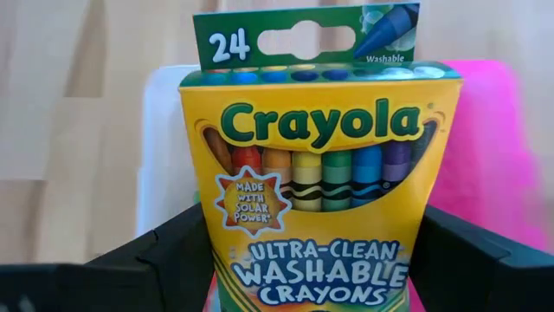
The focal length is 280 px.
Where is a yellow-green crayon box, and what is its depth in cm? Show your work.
Location: (318, 134)
Edge pixels: (194, 168), (442, 155)
Apparent size = √((442 - 194)² + (168 - 155)²) = 248 px
Actual size ≈ 6.5 cm
Depth = focal length · actual size / apparent size = 280 · 6.5 / 248 = 7.3 cm
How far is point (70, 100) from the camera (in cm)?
23.4
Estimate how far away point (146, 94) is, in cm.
20.2
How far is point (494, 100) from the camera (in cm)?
22.3
